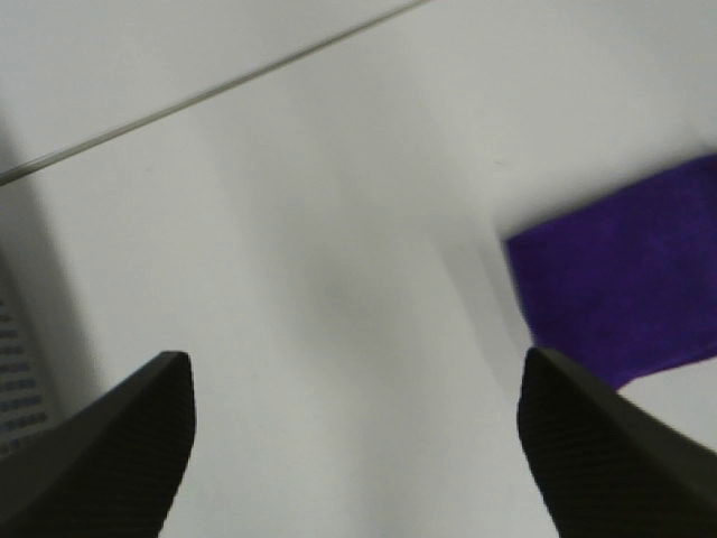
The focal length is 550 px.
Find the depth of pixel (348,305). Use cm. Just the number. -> 36.8
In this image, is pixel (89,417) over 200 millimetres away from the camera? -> No
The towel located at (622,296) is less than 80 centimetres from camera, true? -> Yes
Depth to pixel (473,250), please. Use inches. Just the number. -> 14.6
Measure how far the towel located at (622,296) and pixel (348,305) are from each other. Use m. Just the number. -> 0.177
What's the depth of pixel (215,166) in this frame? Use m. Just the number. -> 0.385
